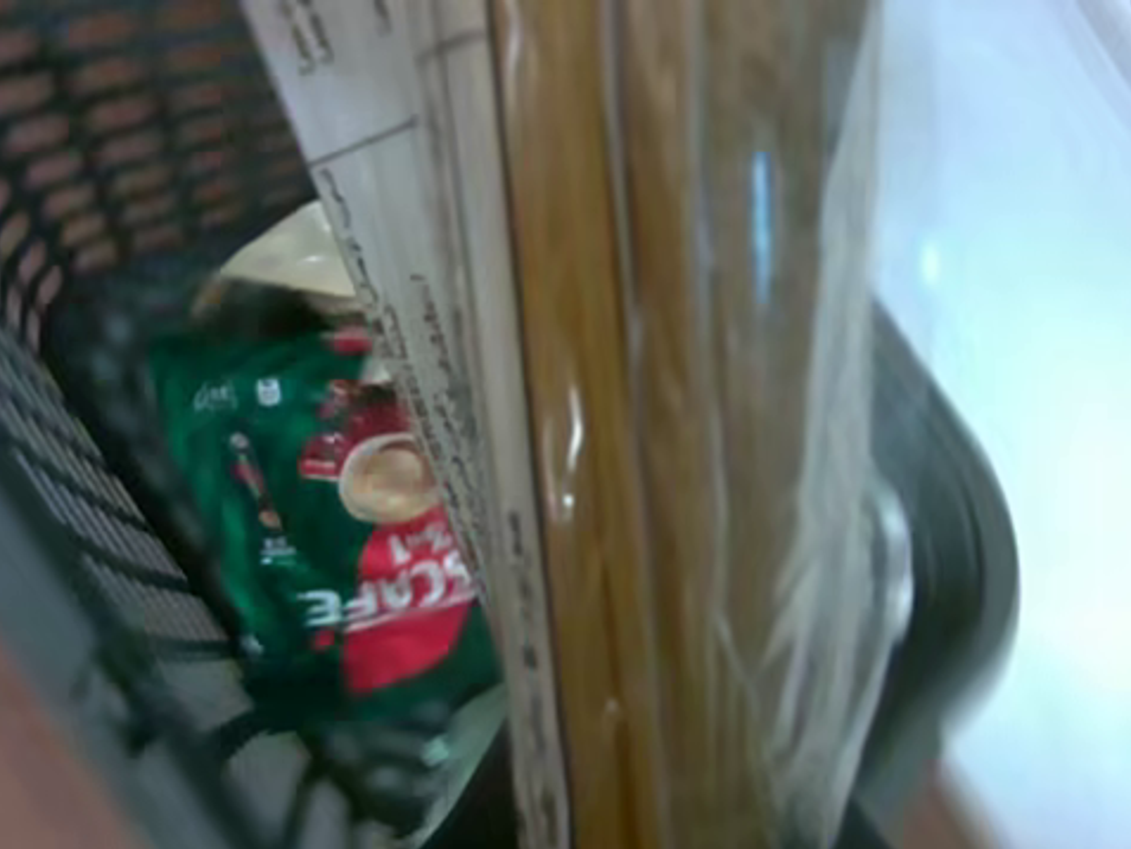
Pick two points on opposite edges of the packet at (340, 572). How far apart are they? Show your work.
Actual span ~ 20.4 cm
Endpoints: (262, 339), (388, 714)
Apparent span = sqrt((388 - 262)**2 + (714 - 339)**2) = 396 px
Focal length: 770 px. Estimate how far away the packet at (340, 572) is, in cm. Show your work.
Depth = focal length * actual span / apparent span = 770 * 20.4 / 396 = 39.7 cm
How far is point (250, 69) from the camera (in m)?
0.365
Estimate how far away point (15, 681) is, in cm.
38.2
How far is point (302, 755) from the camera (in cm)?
35.6
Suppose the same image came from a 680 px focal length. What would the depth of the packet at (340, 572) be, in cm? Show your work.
Depth = focal length * actual span / apparent span = 680 * 20.4 / 396 = 35.0 cm
